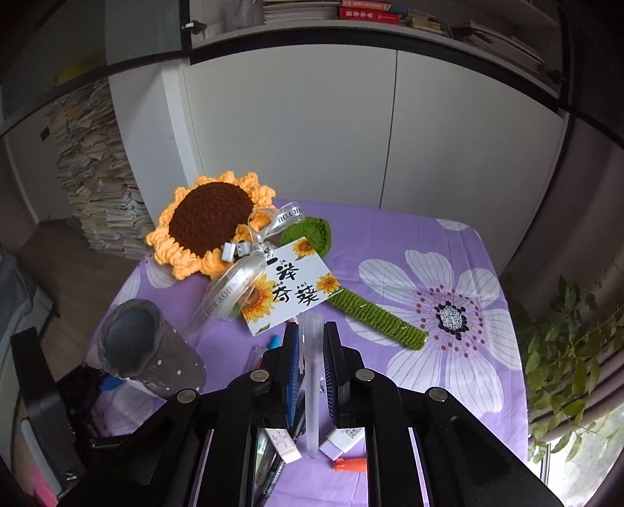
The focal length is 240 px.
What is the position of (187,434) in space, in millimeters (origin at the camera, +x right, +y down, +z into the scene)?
(-35, 48, 50)

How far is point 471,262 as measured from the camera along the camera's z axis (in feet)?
1.06

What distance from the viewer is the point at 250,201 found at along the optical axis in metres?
0.34

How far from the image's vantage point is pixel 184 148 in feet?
1.80

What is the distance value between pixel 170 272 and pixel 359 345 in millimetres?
287

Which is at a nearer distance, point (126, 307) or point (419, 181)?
point (126, 307)

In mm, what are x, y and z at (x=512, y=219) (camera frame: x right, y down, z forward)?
(645, -149, 552)

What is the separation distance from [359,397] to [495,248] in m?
0.85

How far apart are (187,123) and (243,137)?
0.18 m

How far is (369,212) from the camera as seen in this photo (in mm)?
407

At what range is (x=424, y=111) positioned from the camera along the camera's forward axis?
16.62 inches

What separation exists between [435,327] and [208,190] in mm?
351

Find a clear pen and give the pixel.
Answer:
(312, 390)

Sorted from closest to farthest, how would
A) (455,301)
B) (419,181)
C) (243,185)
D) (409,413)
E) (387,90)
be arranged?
1. (409,413)
2. (455,301)
3. (243,185)
4. (387,90)
5. (419,181)

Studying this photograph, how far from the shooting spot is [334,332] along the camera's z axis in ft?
0.36

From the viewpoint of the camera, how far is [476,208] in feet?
1.86

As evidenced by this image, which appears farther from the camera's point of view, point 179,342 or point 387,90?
point 387,90

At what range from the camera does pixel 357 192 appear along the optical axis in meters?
0.62
